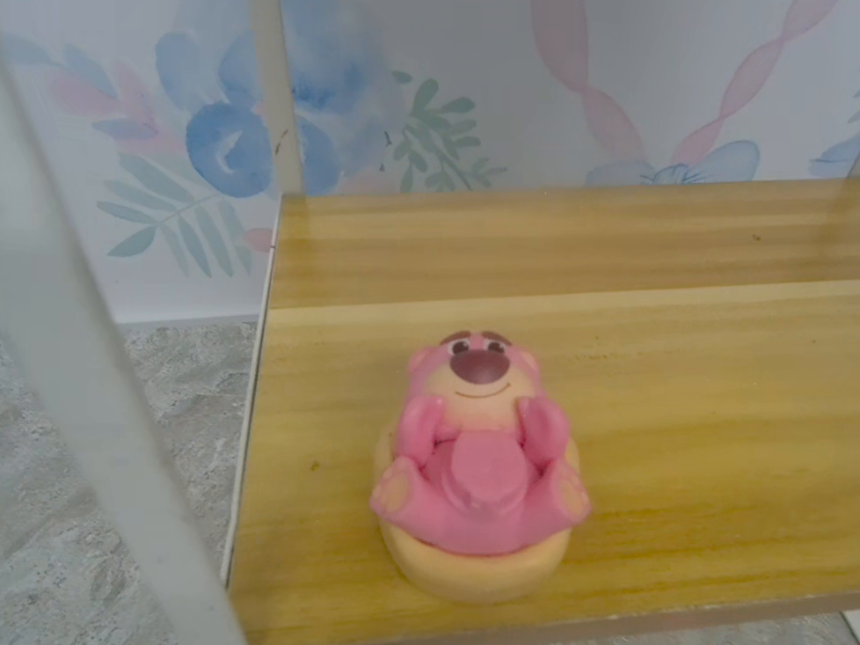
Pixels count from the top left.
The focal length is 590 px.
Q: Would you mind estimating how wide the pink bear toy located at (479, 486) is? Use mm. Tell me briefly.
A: It measures about 42mm.
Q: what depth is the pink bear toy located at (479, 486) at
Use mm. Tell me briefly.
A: About 129mm from the camera.
